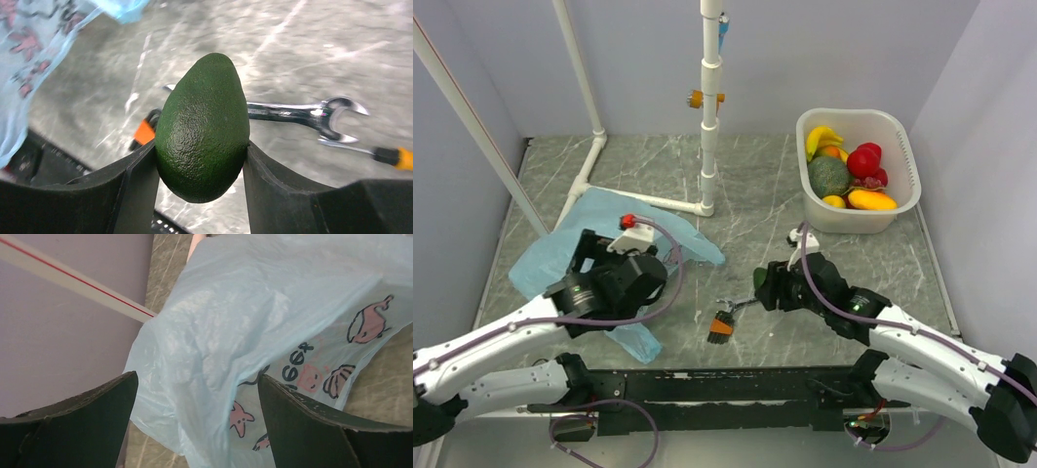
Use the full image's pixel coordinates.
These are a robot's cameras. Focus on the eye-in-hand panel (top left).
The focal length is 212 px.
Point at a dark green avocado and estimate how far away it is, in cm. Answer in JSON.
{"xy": [202, 126], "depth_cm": 11.2}
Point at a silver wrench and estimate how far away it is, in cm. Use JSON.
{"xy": [292, 111], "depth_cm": 21.5}
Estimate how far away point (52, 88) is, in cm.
35.5
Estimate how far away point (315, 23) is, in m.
0.208
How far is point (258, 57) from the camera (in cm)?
22.8
